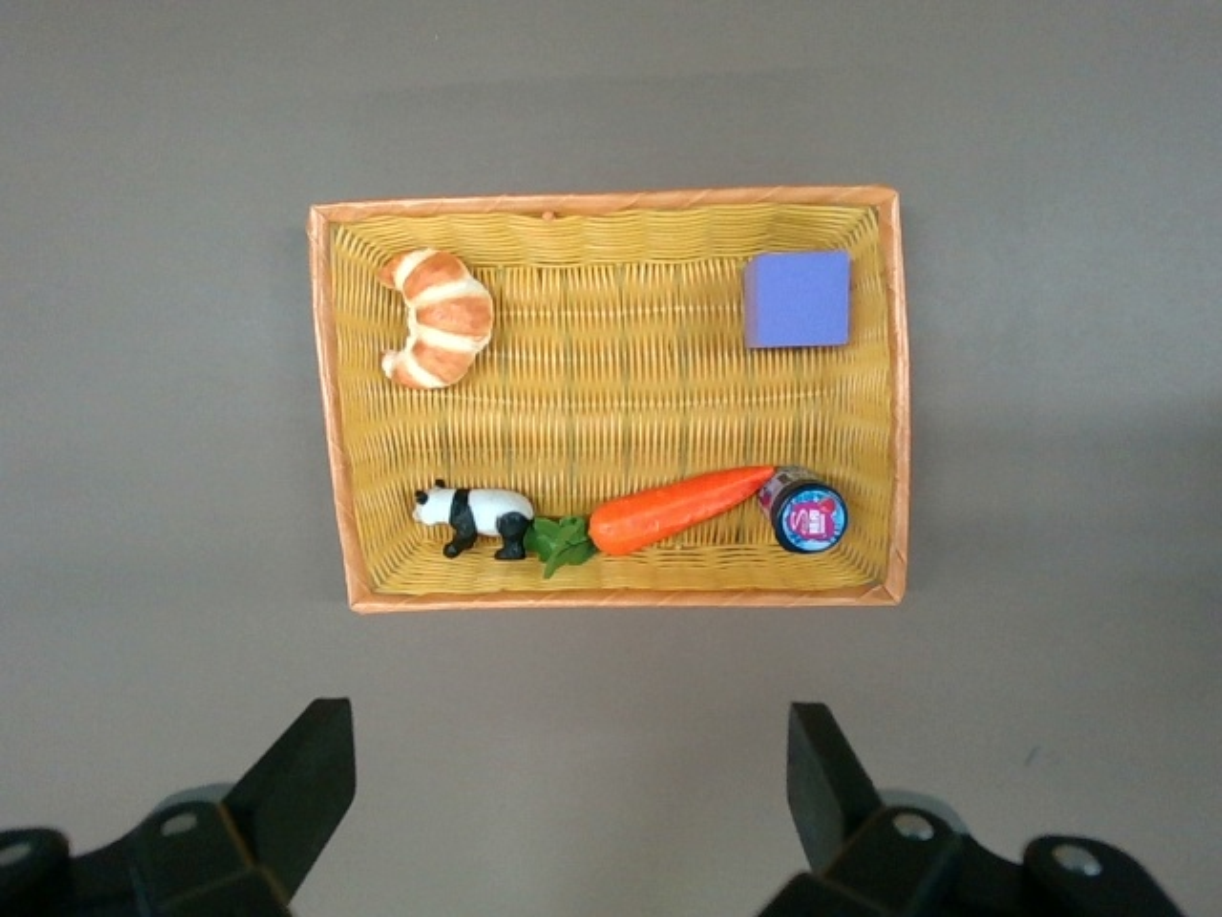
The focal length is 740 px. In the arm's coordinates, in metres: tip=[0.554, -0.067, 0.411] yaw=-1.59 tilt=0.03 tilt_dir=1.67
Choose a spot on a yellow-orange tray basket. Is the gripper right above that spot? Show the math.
Yellow-orange tray basket: pixel (611, 390)
Going straight down, the gripper lands at: (619, 503)
Error right in the image ≈ -0.006 m
Error up in the image ≈ 0.083 m
Image right, in the arm's axes = (cos(yaw), sin(yaw)) = (cos(-1.59), sin(-1.59)) = (-0.019, -1.000)
Image up, in the arm's axes = (-sin(yaw), cos(yaw)) = (1.000, -0.019)
Move = error right × image right + error up × image up = -0.006 × (-0.019, -1.000) + 0.083 × (1.000, -0.019) = (0.083, 0.004) m
Goal = tip + move = (0.554, -0.067) + (0.083, 0.004) = (0.637, -0.063) m
Length of the move = √(0.083² + 0.004²) = 0.083 m
Lined up (within 0.02 m)? 0.083 ≥ 0.02, so no
